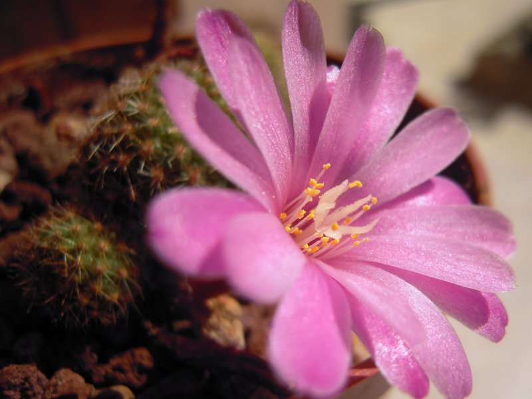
**Question:** Give me the range from the camera to the flower petal at pixel (439, 261). (in cm) Round it.
**Answer:** 8 centimetres

**Question:** Give me the range from the camera to the brown rock at pixel (126, 369). (in cm) Round it.
**Answer:** 9 centimetres

**Question:** Give me the range from the camera to the small cactus offset at pixel (146, 138). (in cm) Round it.
**Answer:** 10 centimetres

**Question:** Give me the range from the camera to the point at (4, 156). (in cm) Round it.
**Answer:** 12 centimetres

**Question:** Give me the range from the camera to the point at (157, 276). (in cm) Round it.
**Answer:** 10 centimetres

